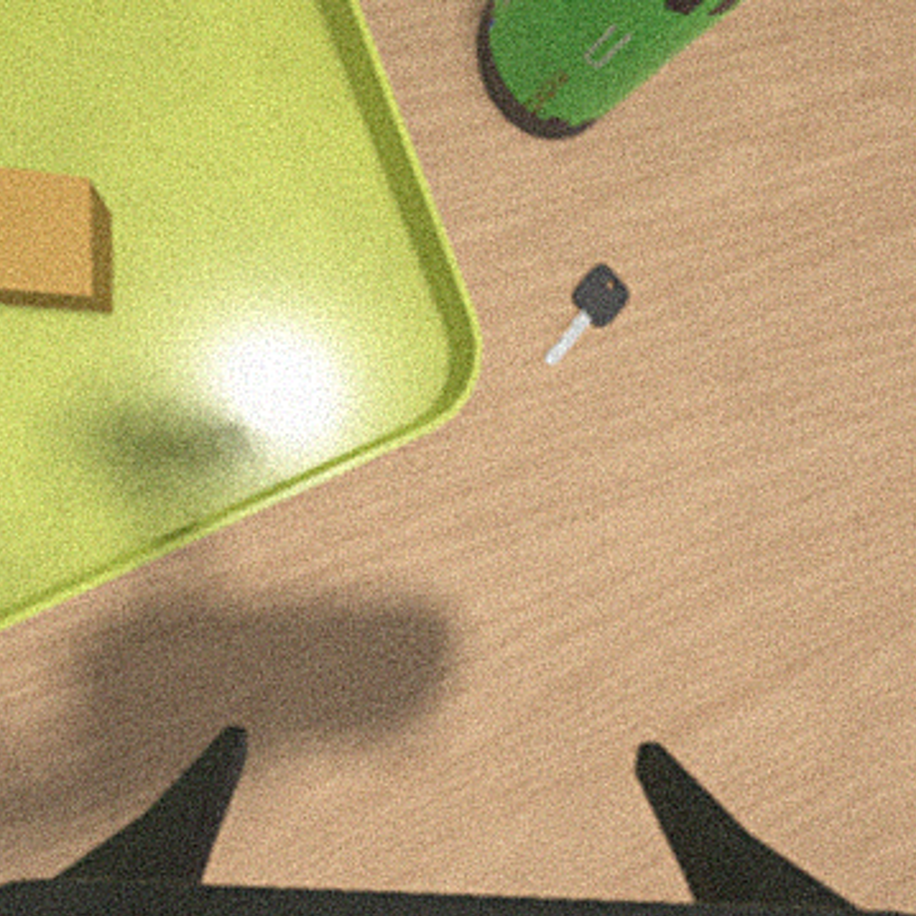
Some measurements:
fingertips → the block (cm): 19
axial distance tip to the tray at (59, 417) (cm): 11
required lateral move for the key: right
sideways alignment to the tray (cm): 14 left
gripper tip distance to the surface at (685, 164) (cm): 29
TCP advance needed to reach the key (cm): 17
